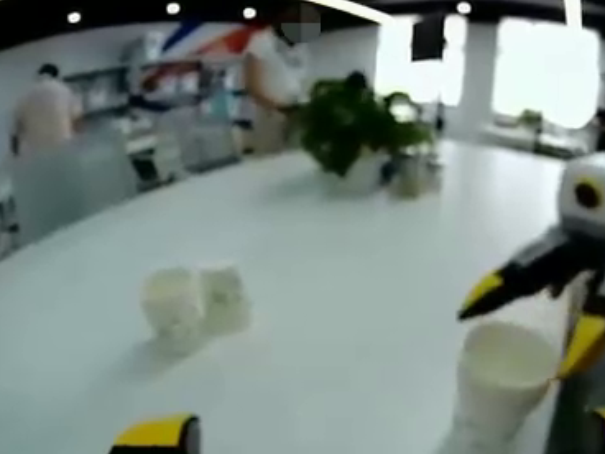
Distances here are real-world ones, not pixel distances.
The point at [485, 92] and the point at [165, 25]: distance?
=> 493 cm.
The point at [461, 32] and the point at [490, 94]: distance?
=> 113 cm.
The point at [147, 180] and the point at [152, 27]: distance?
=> 320 cm.
